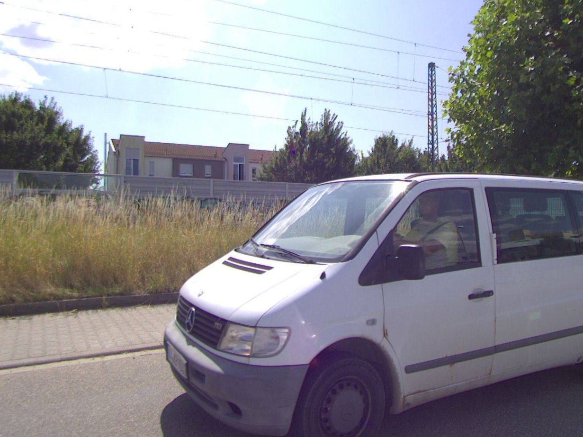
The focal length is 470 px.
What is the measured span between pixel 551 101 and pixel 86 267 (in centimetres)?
1044

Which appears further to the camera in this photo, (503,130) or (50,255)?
(503,130)

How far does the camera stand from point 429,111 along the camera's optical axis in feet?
113

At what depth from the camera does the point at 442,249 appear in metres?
3.30

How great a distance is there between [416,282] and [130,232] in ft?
22.4

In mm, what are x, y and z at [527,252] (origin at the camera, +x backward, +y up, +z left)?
(-3948, -278, -2020)

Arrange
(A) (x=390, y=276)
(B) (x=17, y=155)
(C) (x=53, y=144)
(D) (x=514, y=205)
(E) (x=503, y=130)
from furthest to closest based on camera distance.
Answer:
(C) (x=53, y=144)
(B) (x=17, y=155)
(E) (x=503, y=130)
(D) (x=514, y=205)
(A) (x=390, y=276)

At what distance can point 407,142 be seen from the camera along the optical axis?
37473 mm

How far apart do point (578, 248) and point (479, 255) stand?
1512 mm

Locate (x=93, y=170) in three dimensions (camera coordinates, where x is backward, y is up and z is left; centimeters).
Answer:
(-2912, 288, 1230)

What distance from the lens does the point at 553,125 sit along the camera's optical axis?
11.3m

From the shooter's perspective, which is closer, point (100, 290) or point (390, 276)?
point (390, 276)

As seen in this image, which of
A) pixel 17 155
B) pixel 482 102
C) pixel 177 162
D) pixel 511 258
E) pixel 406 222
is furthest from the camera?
pixel 177 162

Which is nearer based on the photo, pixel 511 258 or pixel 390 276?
pixel 390 276

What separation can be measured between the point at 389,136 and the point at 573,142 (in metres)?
29.2

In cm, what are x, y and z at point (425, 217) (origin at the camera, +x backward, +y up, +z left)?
(-505, 1, -146)

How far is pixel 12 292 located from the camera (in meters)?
6.94

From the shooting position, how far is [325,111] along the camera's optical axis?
1416 inches

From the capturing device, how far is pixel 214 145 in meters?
55.3

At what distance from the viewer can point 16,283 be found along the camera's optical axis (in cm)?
711

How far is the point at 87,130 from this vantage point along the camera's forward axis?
29290 millimetres

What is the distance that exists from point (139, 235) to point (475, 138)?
27.0 feet

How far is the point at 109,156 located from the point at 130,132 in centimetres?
374
